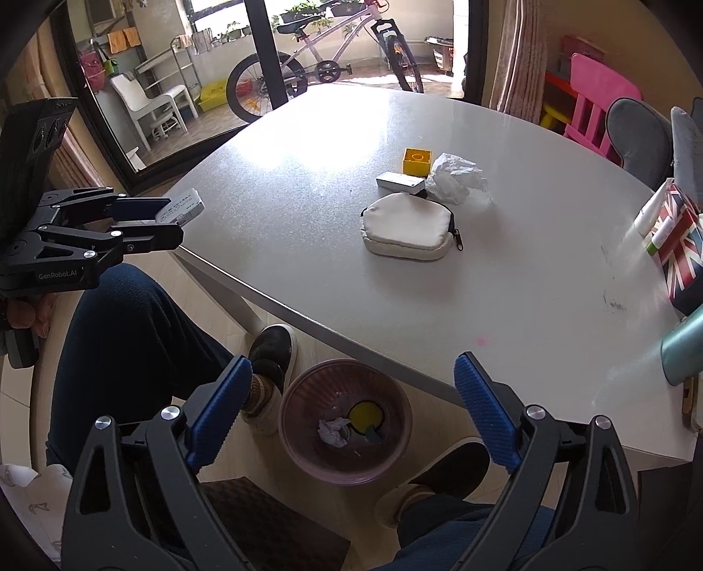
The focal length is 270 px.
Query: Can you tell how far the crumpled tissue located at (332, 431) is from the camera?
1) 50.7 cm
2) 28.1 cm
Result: 1
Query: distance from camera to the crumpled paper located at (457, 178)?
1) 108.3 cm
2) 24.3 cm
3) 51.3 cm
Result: 2
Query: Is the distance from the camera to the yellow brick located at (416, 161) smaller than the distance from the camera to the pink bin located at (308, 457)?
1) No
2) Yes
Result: 2
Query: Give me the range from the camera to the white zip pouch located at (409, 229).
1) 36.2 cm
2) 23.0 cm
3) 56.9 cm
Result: 2
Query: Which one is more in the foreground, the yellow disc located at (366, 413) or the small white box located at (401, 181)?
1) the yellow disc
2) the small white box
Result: 2
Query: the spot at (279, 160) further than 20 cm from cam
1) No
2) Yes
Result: 2
